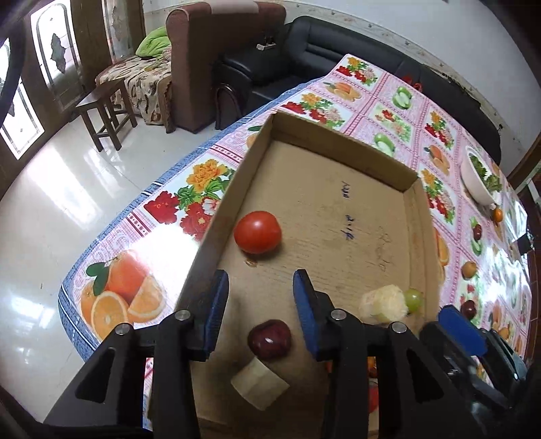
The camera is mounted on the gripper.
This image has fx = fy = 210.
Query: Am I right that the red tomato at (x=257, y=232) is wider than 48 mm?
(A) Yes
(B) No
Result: B
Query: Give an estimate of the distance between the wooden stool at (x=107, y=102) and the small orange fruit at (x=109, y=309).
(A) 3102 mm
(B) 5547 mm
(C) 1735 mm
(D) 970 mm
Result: C
